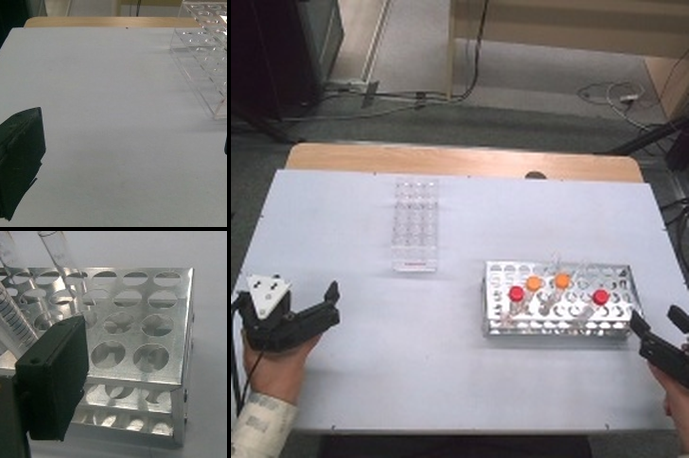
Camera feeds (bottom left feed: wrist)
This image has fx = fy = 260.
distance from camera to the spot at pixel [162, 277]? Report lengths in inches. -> The spot at pixel [162, 277] sits about 7.2 inches away.
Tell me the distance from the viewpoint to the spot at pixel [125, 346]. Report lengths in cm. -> 14.1 centimeters or so.
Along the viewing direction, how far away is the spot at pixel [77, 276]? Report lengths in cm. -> The depth is 19.8 centimeters.
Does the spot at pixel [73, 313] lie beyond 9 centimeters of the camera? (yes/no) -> yes
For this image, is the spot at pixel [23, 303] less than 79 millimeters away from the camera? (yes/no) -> no
